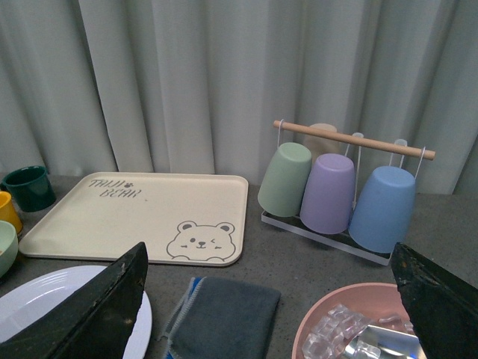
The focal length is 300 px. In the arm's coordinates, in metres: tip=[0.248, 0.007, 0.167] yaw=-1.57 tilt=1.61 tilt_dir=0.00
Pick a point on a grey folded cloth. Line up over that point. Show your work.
Grey folded cloth: pixel (231, 314)
Spot straight below the gripper: below the picture
Gap right in the picture ≈ -0.025 m
Gap up in the picture ≈ 0.175 m
Picture right, in the arm's axes = (cos(yaw), sin(yaw)) = (cos(-1.57), sin(-1.57)) = (0.001, -1.000)
Picture up, in the arm's axes = (-sin(yaw), cos(yaw)) = (1.000, 0.001)
Move = gap right × picture right + gap up × picture up = -0.025 × (0.001, -1.000) + 0.175 × (1.000, 0.001) = (0.175, 0.025) m
Target = tip + move = (0.248, 0.007) + (0.175, 0.025) = (0.423, 0.032) m
Length of the move = √(0.175² + 0.025²) = 0.177 m
Lined up to begin with (within 0.02 m)? 0.177 ≥ 0.02, so no
